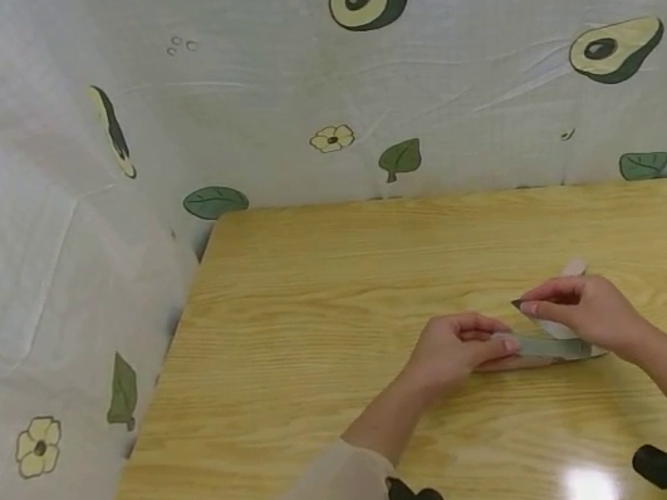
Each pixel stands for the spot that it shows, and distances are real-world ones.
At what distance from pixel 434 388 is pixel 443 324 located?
0.238 ft

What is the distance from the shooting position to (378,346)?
69.4cm

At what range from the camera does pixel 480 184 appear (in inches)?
31.58

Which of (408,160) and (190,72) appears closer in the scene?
(190,72)

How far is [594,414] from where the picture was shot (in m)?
0.592

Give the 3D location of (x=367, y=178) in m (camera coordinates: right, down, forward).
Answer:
(0.048, -0.111, 0.804)

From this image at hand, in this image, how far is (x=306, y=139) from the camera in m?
0.734

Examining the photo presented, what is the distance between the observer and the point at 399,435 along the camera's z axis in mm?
505

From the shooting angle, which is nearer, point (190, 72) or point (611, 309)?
point (611, 309)

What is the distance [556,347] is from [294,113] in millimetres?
417

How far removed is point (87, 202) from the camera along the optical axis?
0.631 meters

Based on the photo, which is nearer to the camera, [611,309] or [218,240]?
[611,309]

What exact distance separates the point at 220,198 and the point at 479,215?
0.372 metres

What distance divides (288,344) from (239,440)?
12.5 cm

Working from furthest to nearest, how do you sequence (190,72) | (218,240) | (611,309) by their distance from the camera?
(218,240) > (190,72) > (611,309)

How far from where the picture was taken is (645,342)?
469 mm

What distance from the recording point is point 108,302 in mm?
660

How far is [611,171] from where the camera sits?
0.743 metres

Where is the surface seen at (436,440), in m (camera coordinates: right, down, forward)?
(0.108, 0.215, 0.613)

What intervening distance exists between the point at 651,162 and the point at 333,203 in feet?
1.520

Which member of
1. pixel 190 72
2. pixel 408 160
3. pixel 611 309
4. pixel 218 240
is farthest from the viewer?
pixel 218 240

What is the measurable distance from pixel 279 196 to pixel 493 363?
0.439m

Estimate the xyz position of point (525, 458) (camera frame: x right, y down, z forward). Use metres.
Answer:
(0.192, 0.229, 0.581)
